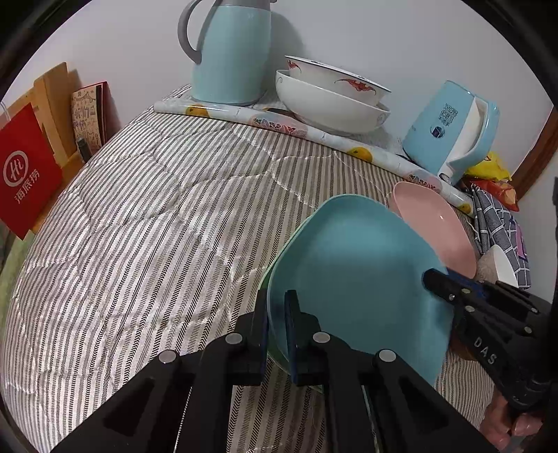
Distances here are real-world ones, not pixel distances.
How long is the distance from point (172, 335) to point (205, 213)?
0.358ft

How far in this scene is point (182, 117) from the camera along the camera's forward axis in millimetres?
265

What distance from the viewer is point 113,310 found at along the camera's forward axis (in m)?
0.124

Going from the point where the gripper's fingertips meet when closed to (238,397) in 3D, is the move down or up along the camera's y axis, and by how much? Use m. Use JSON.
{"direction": "down", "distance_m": 0.068}

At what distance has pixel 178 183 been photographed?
0.200 meters

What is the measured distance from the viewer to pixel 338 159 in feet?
0.890

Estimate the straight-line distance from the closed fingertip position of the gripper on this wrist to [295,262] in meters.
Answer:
0.026

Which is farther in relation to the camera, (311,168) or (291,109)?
(291,109)

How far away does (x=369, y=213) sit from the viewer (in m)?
0.160

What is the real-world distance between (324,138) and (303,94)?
0.224ft

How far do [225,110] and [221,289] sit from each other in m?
0.249

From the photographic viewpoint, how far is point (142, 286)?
139 millimetres

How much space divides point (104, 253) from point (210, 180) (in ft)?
0.420

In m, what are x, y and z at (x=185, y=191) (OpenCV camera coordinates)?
(-0.089, -0.050, 0.196)

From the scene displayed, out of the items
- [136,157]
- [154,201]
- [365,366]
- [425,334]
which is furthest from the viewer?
[136,157]

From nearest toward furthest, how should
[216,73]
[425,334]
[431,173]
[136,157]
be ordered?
[425,334], [136,157], [216,73], [431,173]

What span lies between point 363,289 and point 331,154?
0.205 m

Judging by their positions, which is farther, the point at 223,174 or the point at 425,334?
the point at 223,174

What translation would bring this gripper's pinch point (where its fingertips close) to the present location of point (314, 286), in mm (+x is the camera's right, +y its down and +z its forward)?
(25, -6, 7)

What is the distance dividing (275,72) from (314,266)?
1.353 feet

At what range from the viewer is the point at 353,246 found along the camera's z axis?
6.12 inches

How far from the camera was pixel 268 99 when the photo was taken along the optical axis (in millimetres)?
342

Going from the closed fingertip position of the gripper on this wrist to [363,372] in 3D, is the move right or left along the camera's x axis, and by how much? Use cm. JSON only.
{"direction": "right", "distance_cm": 3.2}

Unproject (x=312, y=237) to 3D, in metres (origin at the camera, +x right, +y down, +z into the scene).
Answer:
(0.025, -0.003, 0.145)

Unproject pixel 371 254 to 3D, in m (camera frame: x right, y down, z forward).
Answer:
(0.075, 0.010, 0.156)

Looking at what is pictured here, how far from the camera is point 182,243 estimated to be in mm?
166

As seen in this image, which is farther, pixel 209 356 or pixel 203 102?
pixel 203 102
